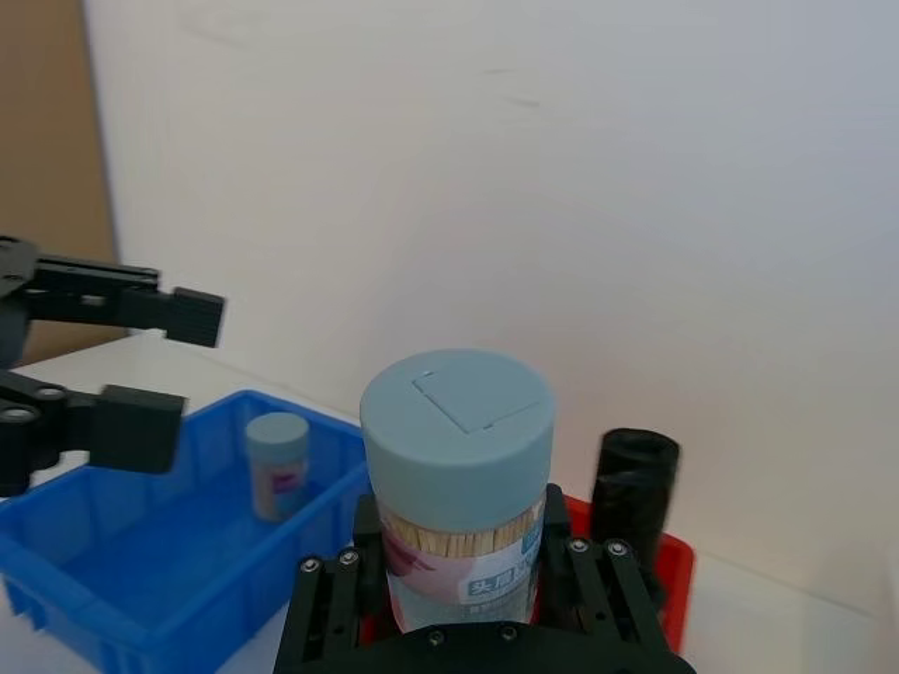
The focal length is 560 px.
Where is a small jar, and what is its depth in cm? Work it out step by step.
Pixel: (277, 464)
Edge pixels: (249, 466), (308, 466)
Span in the image = 308 - 249 = 59 px
True span ~ 4.7 cm
Distance from the camera = focal length * true span / span in the image = 560 * 4.7 / 59 = 44.6 cm
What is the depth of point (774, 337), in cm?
40.5
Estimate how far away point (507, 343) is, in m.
0.522
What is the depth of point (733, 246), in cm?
40.1
